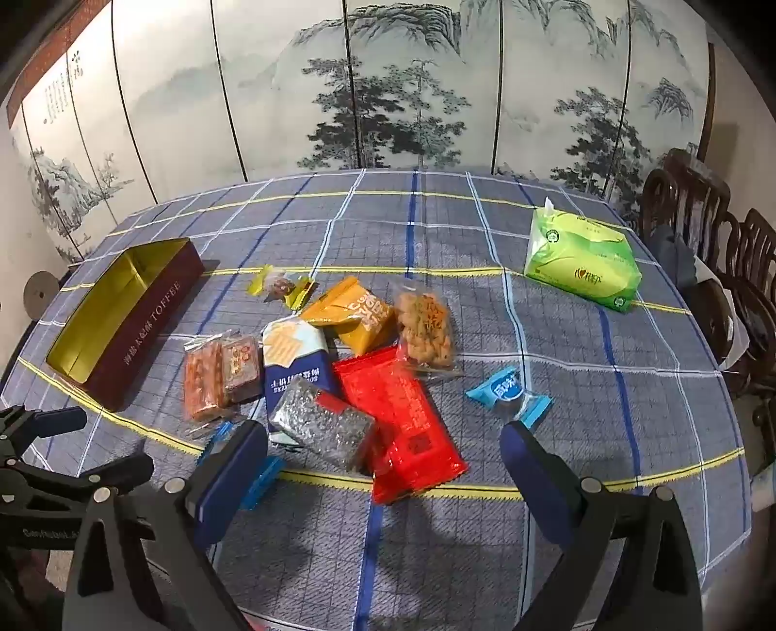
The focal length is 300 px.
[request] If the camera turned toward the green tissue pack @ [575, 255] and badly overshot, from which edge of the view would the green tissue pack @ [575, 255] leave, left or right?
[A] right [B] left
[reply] B
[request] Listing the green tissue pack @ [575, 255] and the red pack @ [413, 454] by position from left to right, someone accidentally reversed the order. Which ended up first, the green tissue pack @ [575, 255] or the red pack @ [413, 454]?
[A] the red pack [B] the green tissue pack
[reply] B
